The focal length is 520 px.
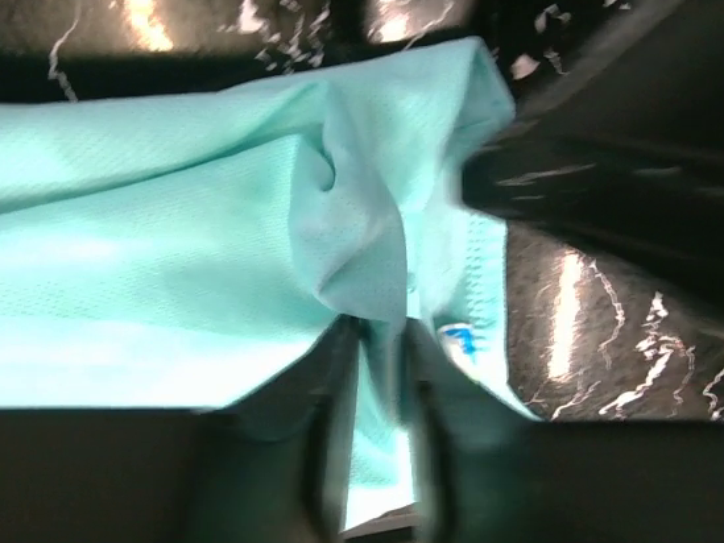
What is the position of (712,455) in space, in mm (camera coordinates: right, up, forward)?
(23, -12, 32)

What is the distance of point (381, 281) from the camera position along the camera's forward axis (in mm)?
128

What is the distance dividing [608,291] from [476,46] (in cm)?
12.2

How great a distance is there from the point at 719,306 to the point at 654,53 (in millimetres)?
47

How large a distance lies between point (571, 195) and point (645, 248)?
0.019 meters

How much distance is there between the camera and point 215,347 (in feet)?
0.541

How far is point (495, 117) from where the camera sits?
139mm

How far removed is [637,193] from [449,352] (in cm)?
10.7

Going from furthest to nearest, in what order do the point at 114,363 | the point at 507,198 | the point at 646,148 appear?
the point at 114,363
the point at 507,198
the point at 646,148

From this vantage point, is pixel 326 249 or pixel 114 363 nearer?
pixel 326 249

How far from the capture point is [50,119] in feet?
0.404

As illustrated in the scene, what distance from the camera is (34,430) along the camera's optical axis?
3.5 centimetres

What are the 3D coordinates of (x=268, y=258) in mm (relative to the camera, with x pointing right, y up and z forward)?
(-27, 4, 148)

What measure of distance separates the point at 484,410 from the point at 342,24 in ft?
0.341

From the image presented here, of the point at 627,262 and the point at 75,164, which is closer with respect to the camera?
the point at 627,262

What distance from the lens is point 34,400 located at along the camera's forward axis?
171 mm

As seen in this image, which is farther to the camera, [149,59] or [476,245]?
[476,245]

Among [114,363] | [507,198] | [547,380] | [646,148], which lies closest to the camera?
[646,148]

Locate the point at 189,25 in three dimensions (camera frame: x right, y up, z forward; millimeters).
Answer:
(-44, 62, 130)

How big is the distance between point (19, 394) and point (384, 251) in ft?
0.424

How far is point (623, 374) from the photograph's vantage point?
243 millimetres

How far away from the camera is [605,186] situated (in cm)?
10.2

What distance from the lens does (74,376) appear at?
0.551 feet
